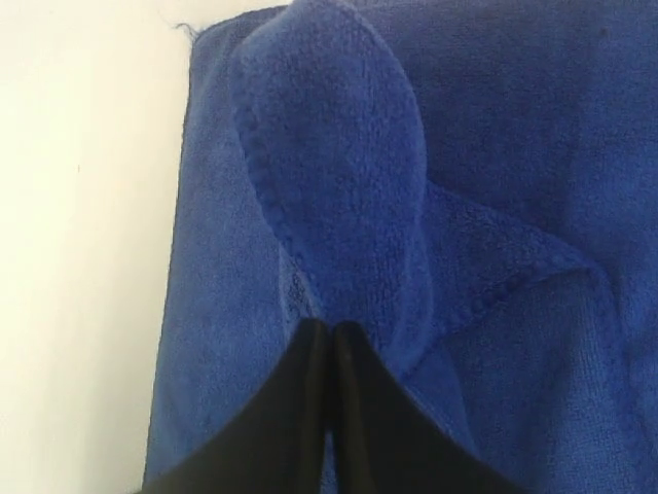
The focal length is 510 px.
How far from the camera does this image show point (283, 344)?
0.211 m

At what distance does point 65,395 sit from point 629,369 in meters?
0.310

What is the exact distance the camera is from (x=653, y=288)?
143 mm

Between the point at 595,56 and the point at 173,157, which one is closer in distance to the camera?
the point at 595,56

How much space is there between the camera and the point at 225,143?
0.792 feet

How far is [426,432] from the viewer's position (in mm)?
73

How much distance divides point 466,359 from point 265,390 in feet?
0.313

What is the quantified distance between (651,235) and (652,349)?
0.032 metres

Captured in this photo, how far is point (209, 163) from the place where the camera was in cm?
24.8

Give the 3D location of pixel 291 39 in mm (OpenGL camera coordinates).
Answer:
(-10, 51, -140)

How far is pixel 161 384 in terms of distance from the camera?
0.262 m

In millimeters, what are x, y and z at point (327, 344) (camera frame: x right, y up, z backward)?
(0, -24, -102)

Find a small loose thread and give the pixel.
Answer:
(191,31)

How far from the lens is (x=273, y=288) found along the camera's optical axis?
0.218m

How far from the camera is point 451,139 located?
0.170m

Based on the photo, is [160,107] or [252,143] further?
[160,107]

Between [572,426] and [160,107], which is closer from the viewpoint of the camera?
[572,426]

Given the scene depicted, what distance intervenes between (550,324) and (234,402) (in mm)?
143
